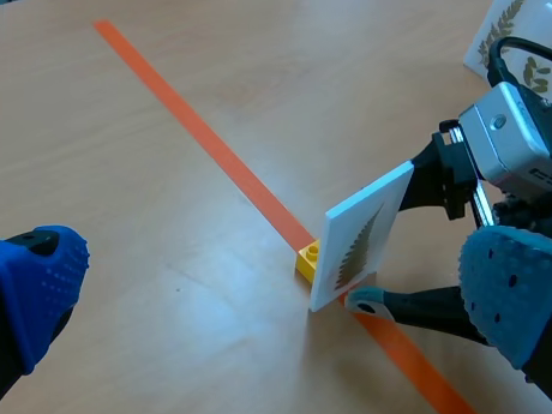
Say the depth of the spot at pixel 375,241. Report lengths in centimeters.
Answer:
Roughly 30 centimeters
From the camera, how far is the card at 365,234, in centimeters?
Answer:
Roughly 28 centimeters
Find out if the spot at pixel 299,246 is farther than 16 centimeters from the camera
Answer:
Yes
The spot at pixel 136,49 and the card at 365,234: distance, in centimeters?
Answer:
Roughly 34 centimeters
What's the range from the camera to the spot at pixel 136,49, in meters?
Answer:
Roughly 0.49 meters
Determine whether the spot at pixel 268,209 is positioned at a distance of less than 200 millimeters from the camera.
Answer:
No
